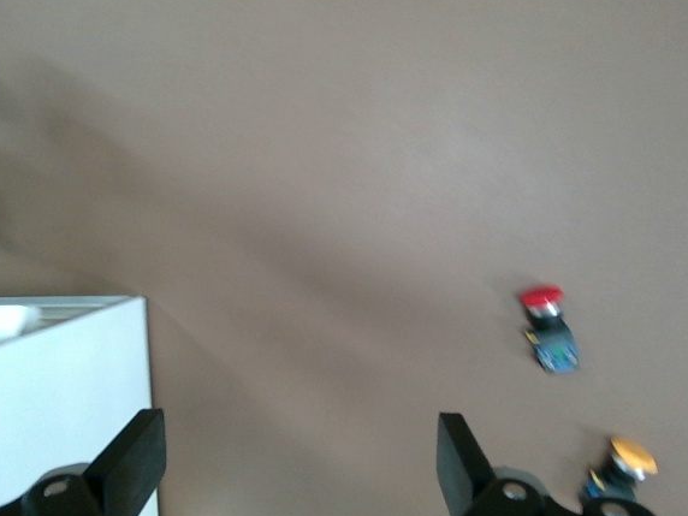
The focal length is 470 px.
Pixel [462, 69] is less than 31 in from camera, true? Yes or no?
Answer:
Yes
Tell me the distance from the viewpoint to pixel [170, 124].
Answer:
~500 mm
